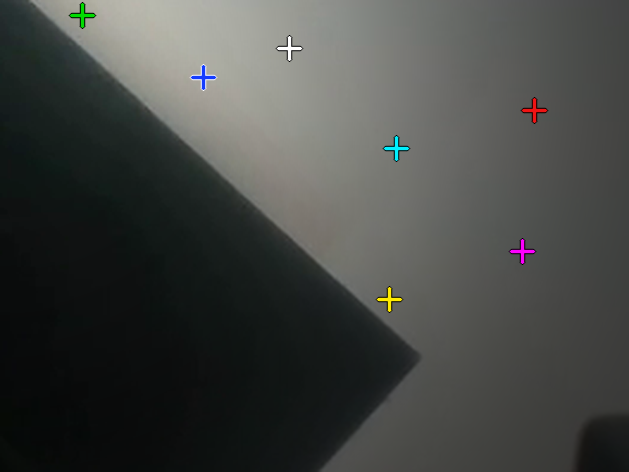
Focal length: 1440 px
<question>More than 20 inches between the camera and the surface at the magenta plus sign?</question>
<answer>No.</answer>
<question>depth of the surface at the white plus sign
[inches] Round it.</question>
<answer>13 inches.</answer>
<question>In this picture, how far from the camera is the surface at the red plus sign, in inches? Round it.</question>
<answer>13 inches.</answer>
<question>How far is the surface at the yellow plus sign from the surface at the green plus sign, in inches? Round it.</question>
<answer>4 inches.</answer>
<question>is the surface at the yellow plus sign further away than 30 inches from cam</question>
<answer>No.</answer>
